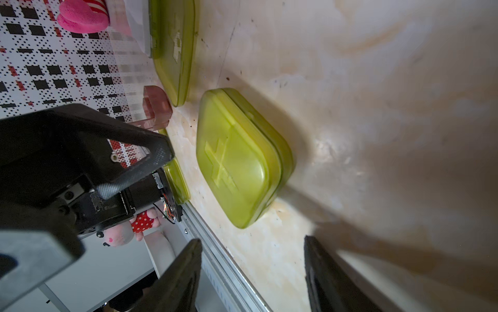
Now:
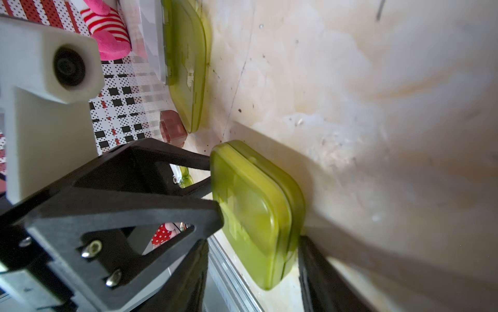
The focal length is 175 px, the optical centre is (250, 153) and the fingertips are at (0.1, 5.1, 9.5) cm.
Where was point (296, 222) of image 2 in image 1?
[283, 177]
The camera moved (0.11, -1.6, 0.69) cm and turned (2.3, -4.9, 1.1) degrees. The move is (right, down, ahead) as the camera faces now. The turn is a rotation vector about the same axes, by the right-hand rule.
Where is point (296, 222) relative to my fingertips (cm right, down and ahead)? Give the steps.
Match in image 1: (283, 177)
Lens distortion: small
Corrected for the turn = (283, 177) rotated by (-2.3, 4.9, -1.1) degrees = (300, 184)
Disparity in y = 184 - 222 = -38 px
Pixels from centre = 184 - 153 = 31 px
Depth = (focal length * move down - pixels from centre * move ahead) / disparity = (175 * (-1.6) - 31 * 0.69) / (-38) = (-280 - 21.39) / (-38) = -301.39 / (-38) = 7.9 cm
Right of the camera: about 2.1 cm
Down from the camera: about 2.9 cm
Offset = (right, down, depth) - fingertips = (2.1, 2.9, 7.9) - (0.1, 5.1, 9.5) = (2.0, -2.2, -1.6) cm
Would closing now pinch that exact spot? no
